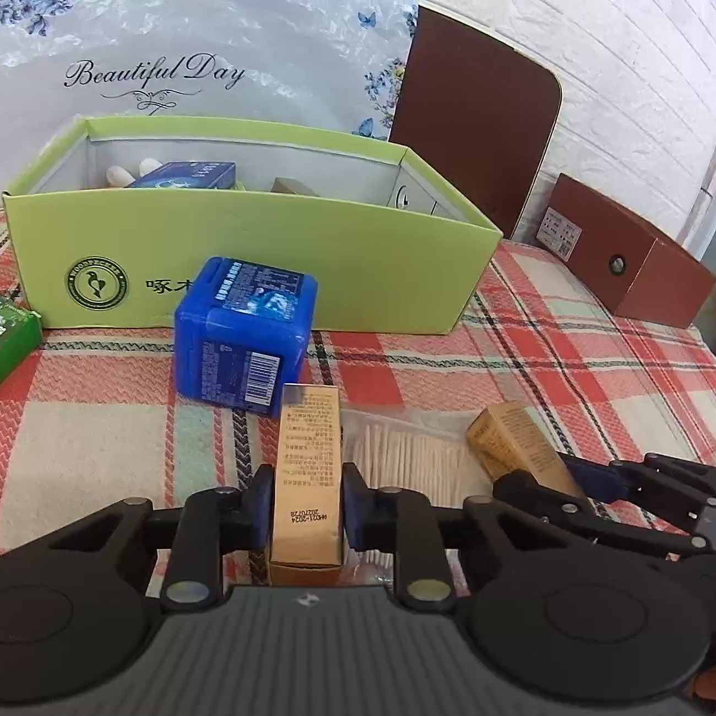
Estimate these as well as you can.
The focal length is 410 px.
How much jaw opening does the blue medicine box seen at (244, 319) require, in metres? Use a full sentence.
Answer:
To grasp the blue medicine box seen at (244, 319), the gripper must open about 0.056 metres.
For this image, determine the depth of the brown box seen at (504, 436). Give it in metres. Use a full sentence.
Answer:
The brown box seen at (504, 436) is at a depth of 0.189 metres.
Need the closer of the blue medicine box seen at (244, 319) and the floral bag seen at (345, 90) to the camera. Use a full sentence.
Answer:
Between the blue medicine box seen at (244, 319) and the floral bag seen at (345, 90), the lens is nearest to the blue medicine box.
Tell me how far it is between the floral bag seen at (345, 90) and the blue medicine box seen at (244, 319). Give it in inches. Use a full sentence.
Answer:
Between the floral bag seen at (345, 90) and the blue medicine box seen at (244, 319), the distance is 12.1 inches.
